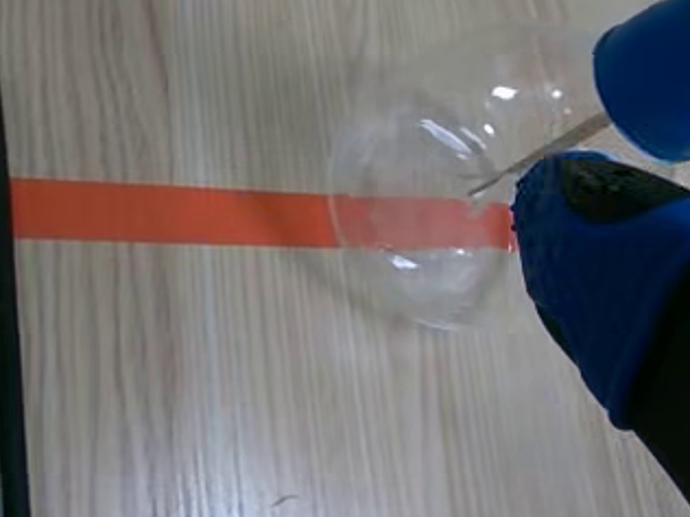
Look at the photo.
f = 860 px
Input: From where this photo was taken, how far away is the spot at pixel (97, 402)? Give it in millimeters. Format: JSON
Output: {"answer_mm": 253}
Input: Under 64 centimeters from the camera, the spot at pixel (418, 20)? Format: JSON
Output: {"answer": true}
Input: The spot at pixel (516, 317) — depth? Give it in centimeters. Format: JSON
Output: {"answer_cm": 34}
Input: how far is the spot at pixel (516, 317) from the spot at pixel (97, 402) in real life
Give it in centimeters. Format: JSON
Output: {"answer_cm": 16}
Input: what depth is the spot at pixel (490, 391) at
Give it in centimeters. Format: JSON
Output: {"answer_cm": 32}
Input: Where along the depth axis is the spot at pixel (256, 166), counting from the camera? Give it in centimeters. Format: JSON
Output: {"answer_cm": 30}
